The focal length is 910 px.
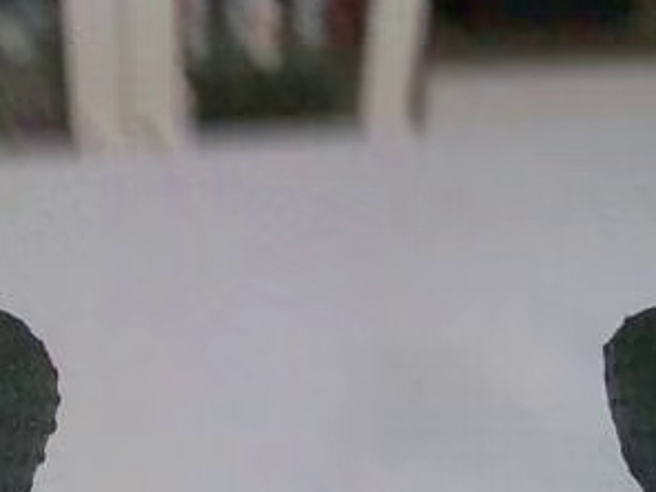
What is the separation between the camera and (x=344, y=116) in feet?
3.60

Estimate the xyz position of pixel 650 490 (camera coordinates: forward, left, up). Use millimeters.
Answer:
(96, -34, -26)

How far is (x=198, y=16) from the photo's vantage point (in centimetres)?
100.0

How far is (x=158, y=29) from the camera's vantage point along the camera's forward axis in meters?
0.97

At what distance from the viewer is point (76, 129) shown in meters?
0.99

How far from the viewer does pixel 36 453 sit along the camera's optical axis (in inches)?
3.80

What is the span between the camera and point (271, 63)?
1049 millimetres

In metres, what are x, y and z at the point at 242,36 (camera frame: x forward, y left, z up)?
(1.027, 0.098, 0.233)

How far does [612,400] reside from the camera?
0.347 ft

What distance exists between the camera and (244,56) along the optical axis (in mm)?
1038

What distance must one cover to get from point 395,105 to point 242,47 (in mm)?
195

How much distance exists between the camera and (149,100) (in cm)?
99.9

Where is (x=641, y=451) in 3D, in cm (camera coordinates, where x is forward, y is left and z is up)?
(9.8, -3.3, -2.2)
